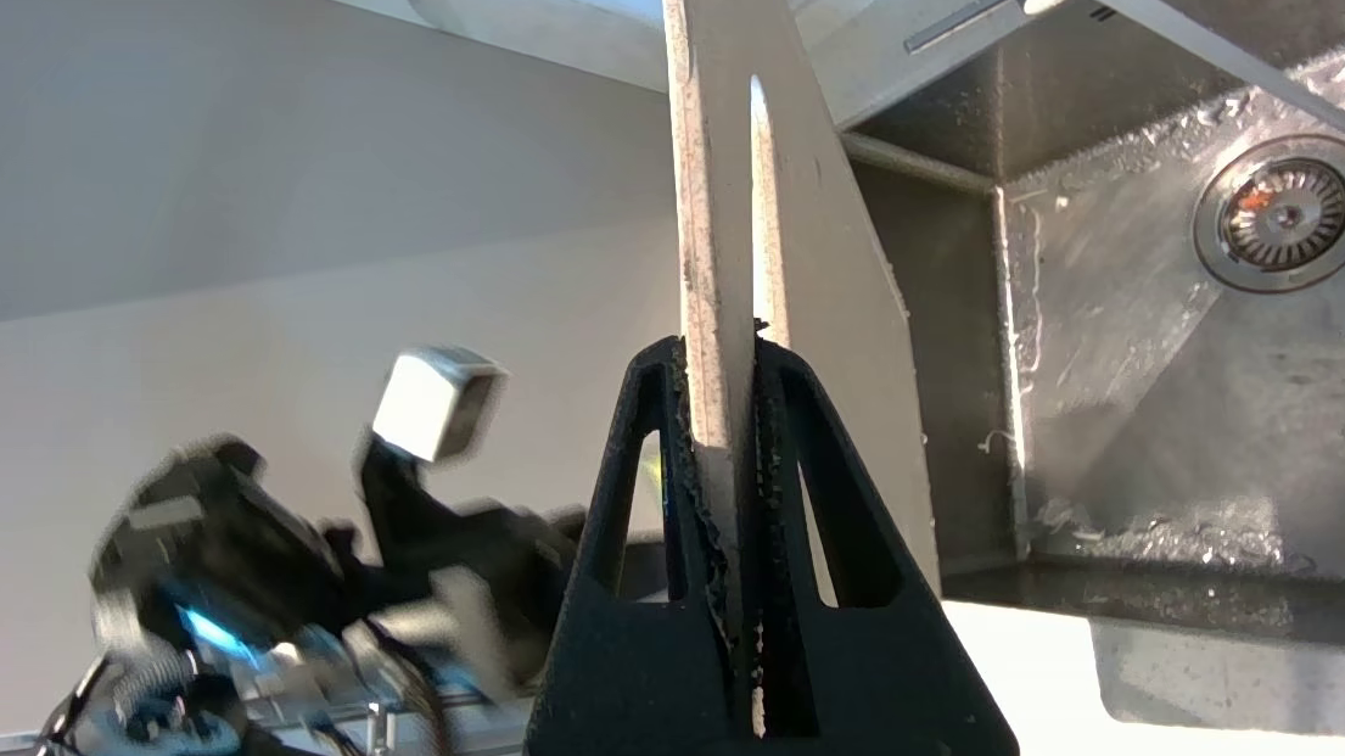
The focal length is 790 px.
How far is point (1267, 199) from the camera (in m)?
0.58
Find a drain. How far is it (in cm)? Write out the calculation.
Pixel: (1288, 203)
Opposite edges: (1269, 143), (1305, 285)
Apparent span = √((1305 - 1269)² + (285 - 143)²) = 146 px
Actual span ≈ 11.2 cm
Distance = focal length × actual span / apparent span = 790 × 11.2 / 146 = 60.6 cm
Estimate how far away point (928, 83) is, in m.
0.61
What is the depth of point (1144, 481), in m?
0.64
